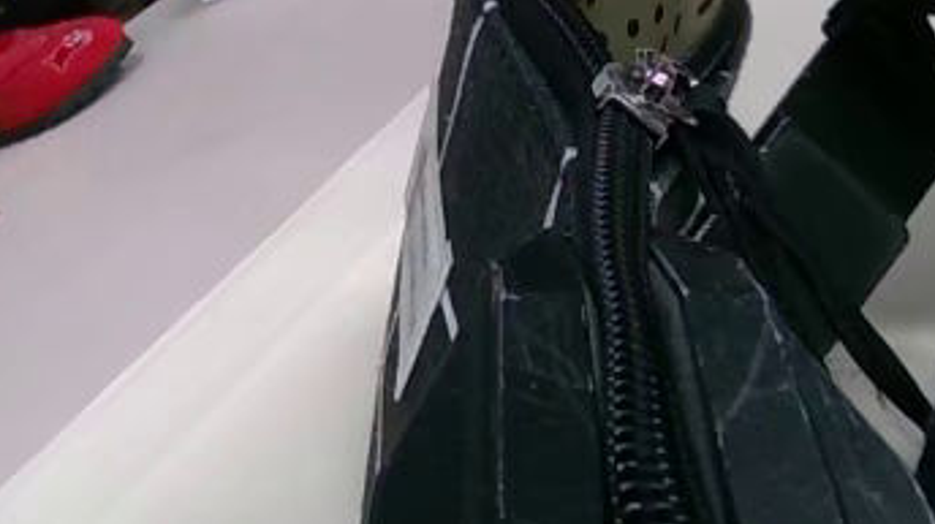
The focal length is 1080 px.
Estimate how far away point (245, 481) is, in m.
0.256
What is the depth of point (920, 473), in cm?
9.3
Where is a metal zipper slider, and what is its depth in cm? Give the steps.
Position in the image: (653, 85)
Edges: (604, 67), (691, 111)
Span in pixels = sqrt((691 - 604)**2 + (111 - 67)**2) = 97 px
Actual span ~ 1.0 cm
Distance from the camera = focal length * actual span / span in pixels = 1080 * 1.0 / 97 = 11.1 cm
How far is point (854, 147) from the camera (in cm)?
15.9
